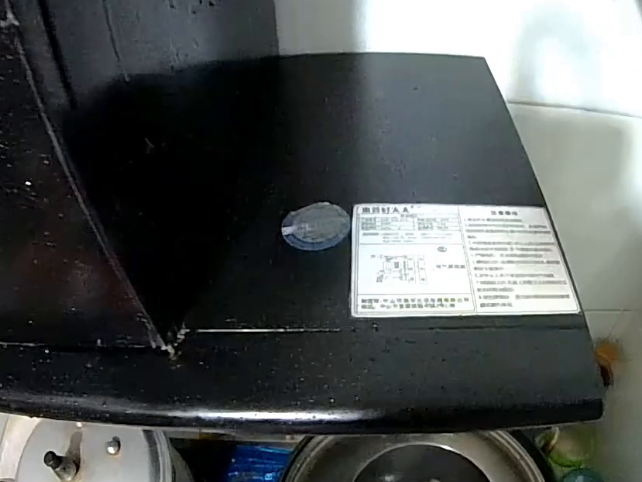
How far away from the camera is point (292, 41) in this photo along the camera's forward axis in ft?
1.105

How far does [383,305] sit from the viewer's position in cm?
17.2

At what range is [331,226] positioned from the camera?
0.203 metres

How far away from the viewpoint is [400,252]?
0.623 feet

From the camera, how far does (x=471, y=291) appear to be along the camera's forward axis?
0.567 feet
